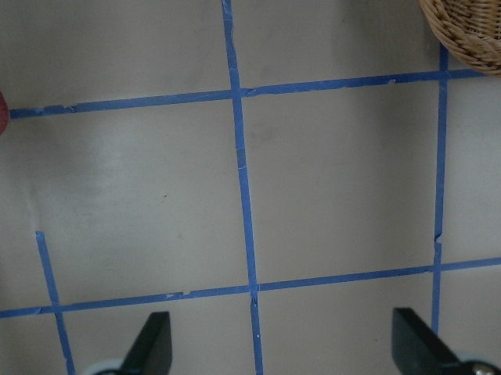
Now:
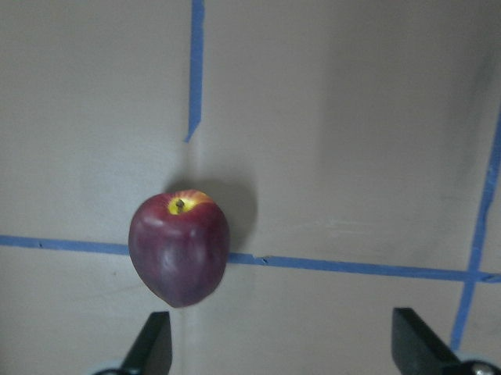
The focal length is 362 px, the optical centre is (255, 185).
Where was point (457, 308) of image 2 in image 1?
[234, 123]
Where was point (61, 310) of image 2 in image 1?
out of view
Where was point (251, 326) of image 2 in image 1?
[78, 167]
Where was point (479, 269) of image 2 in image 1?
[240, 87]
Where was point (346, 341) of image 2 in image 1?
[156, 166]
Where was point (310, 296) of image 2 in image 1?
[117, 131]
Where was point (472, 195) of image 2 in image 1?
[216, 25]
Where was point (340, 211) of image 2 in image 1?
[120, 54]
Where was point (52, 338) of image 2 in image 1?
out of view
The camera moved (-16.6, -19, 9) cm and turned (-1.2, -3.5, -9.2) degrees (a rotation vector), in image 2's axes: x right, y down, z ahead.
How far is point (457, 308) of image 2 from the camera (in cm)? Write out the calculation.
Match in image 1: (234, 123)
Lens distortion: small
Corrected for the turn = (234, 123) rotated by (1.2, 3.5, 9.2) degrees = (267, 114)
Disparity in y = 114 - 308 = -194 px
Pixels from centre = 114 - 185 = -71 px
Depth = (focal length * move down - pixels from centre * move ahead) / disparity = (362 * (-19) - (-71) * 9) / (-194) = (-6878 - (-639)) / (-194) = -6239 / (-194) = 32.2 cm
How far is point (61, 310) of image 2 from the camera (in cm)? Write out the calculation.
Match in image 1: out of view, so can't triangulate
Depth ~ 33.8 cm
